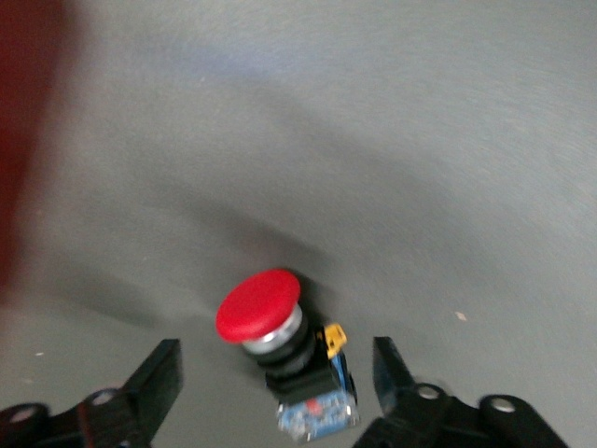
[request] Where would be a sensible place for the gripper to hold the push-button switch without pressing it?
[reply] Around the sides of its body
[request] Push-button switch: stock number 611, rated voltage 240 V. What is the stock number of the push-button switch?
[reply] 611
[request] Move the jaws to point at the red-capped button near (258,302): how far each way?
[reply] left: 0.6cm / up: 3.4cm
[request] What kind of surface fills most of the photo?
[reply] A plain grey surface
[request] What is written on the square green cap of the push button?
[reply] Nothing; the cap is round and red
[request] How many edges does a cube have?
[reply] A cube has 12 edges.
